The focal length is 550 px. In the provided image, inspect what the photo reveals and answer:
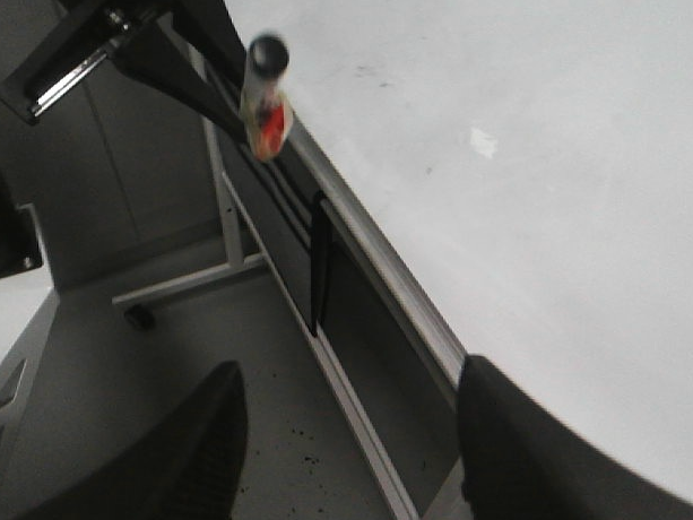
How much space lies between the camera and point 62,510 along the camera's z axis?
65 millimetres

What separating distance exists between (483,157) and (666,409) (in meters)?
0.18

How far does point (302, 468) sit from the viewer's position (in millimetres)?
1116

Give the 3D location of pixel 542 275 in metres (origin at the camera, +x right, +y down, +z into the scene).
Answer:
(0.113, 0.009, 0.318)

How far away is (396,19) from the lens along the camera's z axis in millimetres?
425

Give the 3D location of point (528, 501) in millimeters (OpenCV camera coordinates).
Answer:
(25, 33, 77)

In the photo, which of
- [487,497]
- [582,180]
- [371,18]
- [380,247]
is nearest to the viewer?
[487,497]

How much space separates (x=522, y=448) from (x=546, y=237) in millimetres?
261

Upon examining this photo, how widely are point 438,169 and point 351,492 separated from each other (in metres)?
0.88

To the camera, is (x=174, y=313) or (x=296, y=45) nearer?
(x=296, y=45)

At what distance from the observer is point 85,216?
3.922 feet

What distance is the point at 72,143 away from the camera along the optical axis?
1036 mm

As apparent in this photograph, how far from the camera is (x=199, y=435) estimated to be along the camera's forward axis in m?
0.08

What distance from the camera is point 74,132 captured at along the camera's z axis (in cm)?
101.8

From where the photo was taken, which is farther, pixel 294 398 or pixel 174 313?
pixel 174 313

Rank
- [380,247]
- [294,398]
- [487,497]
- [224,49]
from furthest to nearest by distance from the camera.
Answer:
[294,398] > [380,247] > [224,49] > [487,497]

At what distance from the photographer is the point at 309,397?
1214 mm

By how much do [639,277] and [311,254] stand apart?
1.426 feet

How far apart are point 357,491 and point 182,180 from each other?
2.437 feet

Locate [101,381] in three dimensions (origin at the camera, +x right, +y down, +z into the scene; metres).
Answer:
(-0.548, 0.271, 1.263)

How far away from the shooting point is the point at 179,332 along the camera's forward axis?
4.341 ft

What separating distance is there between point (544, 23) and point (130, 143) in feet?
3.05

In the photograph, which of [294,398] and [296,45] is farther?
[294,398]
